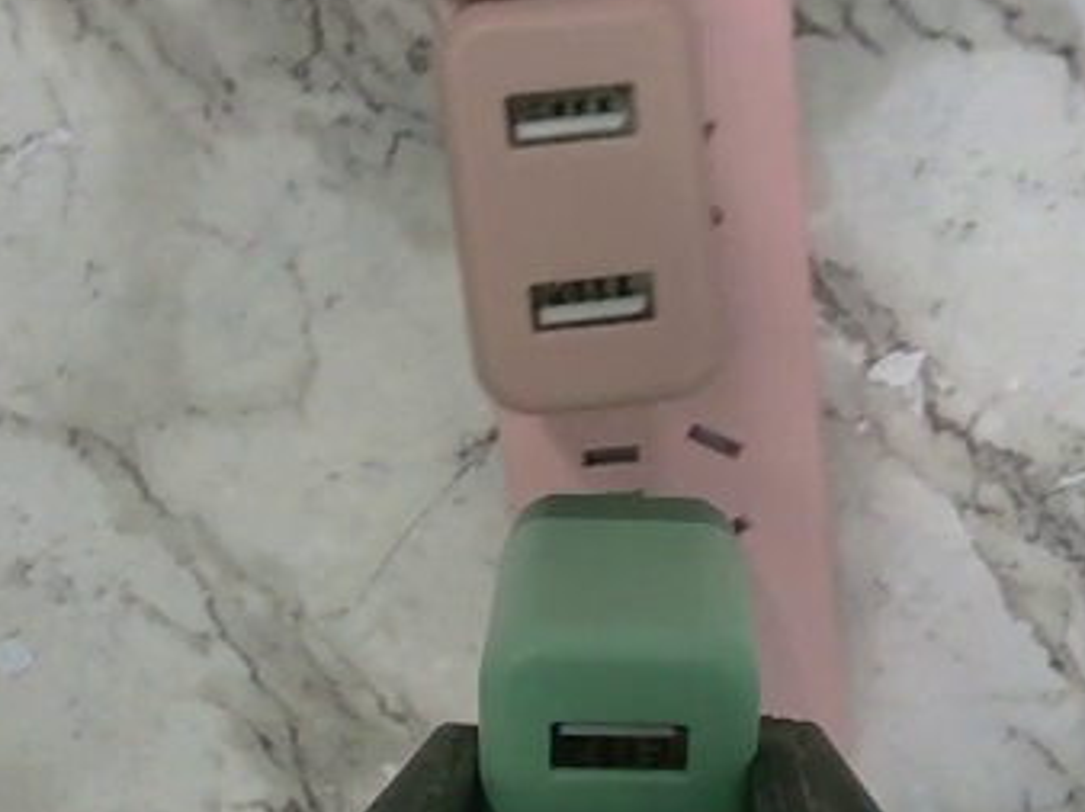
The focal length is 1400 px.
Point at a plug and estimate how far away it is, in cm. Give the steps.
Pixel: (566, 69)
Edges: (458, 215), (704, 185)
Size in pixels = sqrt((704 - 458)**2 + (215 - 185)**2) = 248 px
Actual size ~ 2.4 cm
Depth = focal length * actual size / size in pixels = 1400 * 2.4 / 248 = 13.5 cm
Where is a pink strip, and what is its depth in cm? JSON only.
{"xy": [736, 438], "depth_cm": 19.0}
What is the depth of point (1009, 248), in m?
0.212
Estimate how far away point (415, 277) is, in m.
0.208
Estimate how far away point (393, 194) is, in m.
0.204
